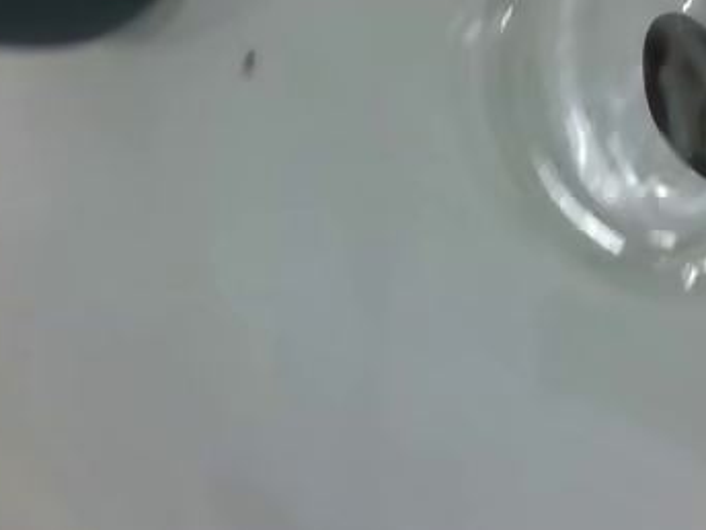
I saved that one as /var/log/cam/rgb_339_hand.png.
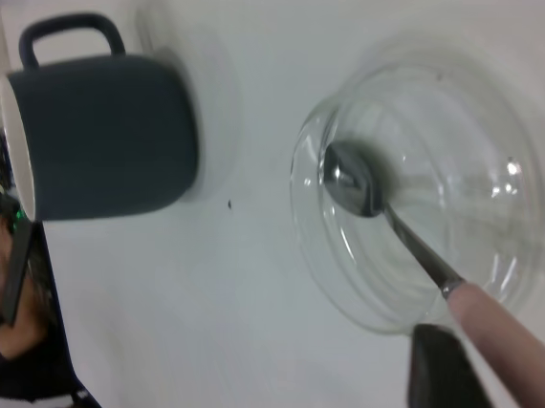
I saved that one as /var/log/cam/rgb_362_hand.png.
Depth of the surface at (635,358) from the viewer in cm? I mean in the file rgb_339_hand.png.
23.8

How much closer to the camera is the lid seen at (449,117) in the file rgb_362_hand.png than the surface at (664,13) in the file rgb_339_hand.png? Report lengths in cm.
5.7

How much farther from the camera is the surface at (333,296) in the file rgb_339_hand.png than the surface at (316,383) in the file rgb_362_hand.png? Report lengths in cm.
4.4

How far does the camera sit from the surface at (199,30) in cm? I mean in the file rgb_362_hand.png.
29.0

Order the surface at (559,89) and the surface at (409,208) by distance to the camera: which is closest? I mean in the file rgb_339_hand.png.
surface at (559,89)

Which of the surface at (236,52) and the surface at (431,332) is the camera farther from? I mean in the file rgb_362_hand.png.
surface at (236,52)

